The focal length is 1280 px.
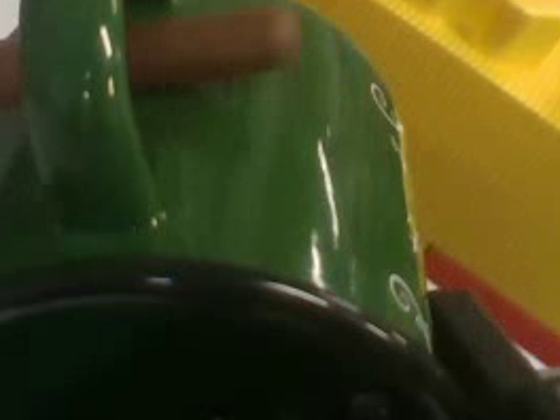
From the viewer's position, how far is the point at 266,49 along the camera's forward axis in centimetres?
16.1

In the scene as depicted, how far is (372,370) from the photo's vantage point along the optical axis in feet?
0.48

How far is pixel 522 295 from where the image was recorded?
3.026ft

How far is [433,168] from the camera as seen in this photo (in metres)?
0.89

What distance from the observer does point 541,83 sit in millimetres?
851

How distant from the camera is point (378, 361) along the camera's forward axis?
0.15 metres

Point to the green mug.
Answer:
(200,194)
